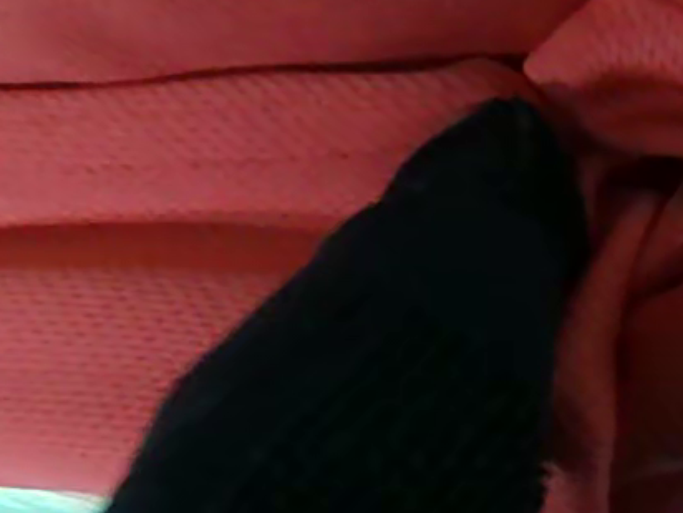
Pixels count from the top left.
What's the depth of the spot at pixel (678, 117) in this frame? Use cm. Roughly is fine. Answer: It's roughly 10 cm from the lens.
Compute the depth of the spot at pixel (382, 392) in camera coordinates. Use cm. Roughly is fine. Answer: Looks like 7 cm.
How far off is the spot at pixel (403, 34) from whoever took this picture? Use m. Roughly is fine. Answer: Its depth is about 0.11 m.
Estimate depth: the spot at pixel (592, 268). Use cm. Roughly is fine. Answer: Depth: 10 cm.
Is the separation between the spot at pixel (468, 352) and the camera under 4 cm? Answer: no
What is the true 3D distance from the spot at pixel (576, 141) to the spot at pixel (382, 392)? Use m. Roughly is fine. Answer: Approximately 0.05 m.
